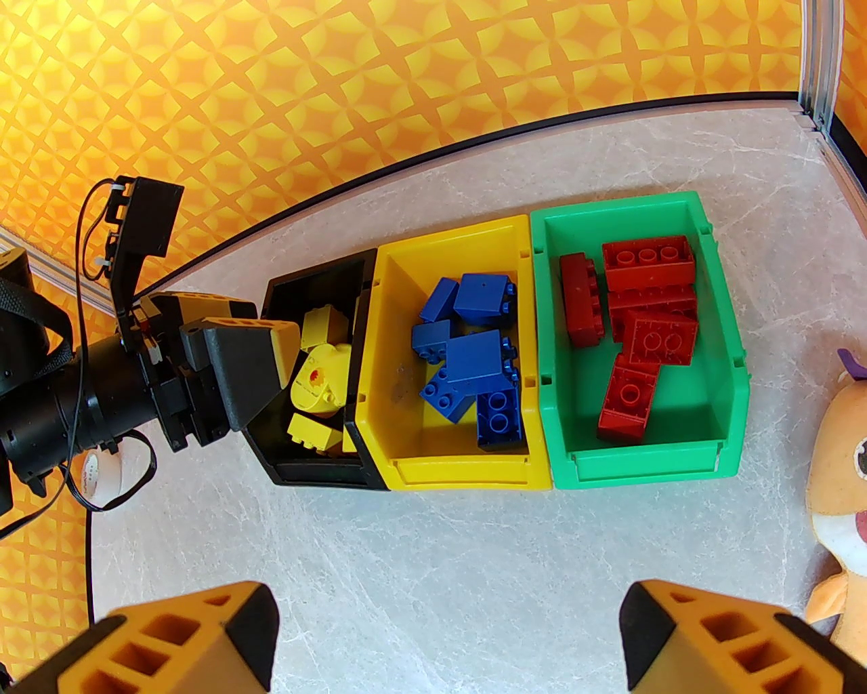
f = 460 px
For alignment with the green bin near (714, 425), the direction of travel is right.
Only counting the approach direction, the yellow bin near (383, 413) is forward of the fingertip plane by 21 centimeters.
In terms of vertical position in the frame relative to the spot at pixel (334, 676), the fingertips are further up.
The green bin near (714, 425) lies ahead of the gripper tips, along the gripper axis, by 15 centimeters.
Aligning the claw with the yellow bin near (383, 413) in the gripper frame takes 4 centimeters to the left and 8 centimeters down.
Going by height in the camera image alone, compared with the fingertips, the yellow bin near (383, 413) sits higher.
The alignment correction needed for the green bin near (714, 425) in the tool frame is 18 centimeters to the right and 6 centimeters down.
